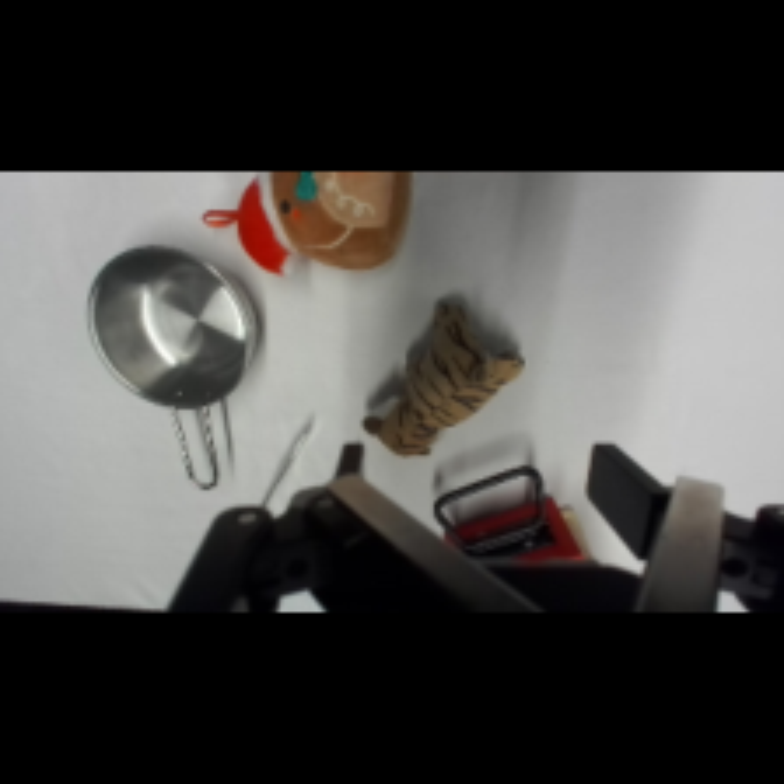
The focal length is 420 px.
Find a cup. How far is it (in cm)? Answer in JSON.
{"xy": [173, 327], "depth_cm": 39.0}
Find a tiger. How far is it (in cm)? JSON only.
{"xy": [446, 376], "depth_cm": 34.1}
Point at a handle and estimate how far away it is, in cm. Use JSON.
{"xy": [498, 512], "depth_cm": 45.0}
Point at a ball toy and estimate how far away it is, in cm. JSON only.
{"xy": [341, 215], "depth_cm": 30.5}
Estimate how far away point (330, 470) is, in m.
0.440
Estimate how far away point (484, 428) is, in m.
0.419
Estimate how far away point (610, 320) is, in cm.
37.8
